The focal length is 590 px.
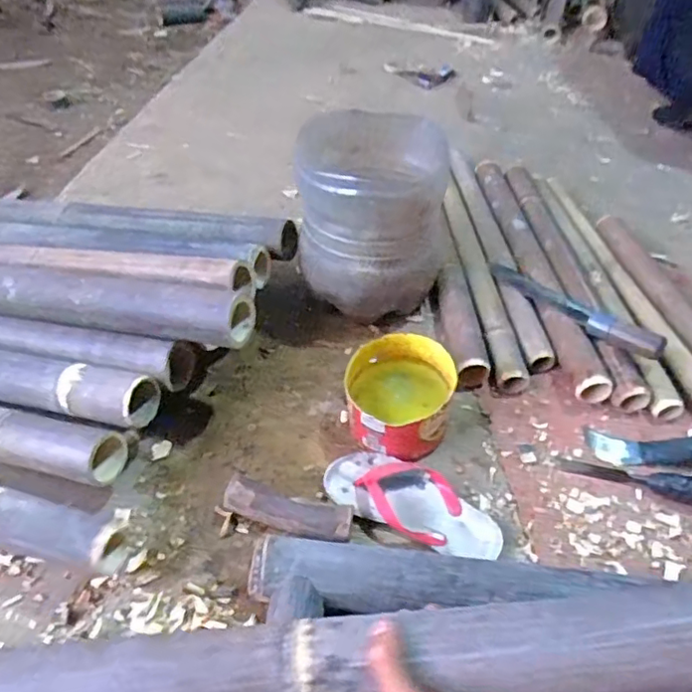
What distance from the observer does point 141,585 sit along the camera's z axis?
2.284ft

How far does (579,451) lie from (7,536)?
709mm

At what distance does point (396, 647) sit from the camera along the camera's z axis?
14.97 inches

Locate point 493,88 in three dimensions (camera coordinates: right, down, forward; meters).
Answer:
(0.381, -0.663, 1.534)

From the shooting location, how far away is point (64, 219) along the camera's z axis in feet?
3.52

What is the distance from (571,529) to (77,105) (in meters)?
1.96

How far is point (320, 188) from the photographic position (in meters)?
0.82

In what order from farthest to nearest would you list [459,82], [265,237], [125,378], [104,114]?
[104,114] → [459,82] → [265,237] → [125,378]

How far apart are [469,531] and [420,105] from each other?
3.870 ft

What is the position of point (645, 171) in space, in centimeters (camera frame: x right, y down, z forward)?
(62.4, -36.3, 123.9)

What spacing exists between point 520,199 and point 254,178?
1.924 ft

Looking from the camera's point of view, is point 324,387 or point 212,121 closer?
point 324,387

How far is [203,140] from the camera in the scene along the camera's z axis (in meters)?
1.41

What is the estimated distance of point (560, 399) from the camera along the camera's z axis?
2.827ft

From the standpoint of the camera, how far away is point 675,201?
115.3 cm

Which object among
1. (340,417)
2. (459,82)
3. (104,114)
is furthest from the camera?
(104,114)

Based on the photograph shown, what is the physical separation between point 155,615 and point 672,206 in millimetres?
1123

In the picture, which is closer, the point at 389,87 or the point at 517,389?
the point at 517,389

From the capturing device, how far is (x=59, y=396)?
749 mm

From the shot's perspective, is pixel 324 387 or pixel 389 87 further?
pixel 389 87

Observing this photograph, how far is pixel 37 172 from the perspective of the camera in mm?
1695

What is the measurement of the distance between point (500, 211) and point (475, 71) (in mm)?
713

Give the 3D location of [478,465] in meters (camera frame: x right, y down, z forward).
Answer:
(0.181, 0.163, 0.809)
